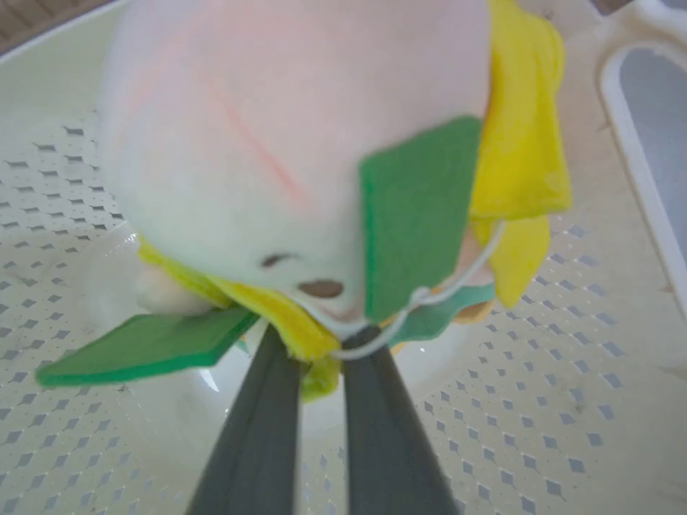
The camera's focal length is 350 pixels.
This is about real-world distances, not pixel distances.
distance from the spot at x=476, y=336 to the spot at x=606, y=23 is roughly 19 cm
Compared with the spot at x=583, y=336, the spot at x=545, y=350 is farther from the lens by 3 cm.
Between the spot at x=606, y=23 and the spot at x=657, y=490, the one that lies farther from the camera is the spot at x=657, y=490.
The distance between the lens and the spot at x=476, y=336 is 23 cm.
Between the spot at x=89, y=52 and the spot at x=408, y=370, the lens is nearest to the spot at x=89, y=52.
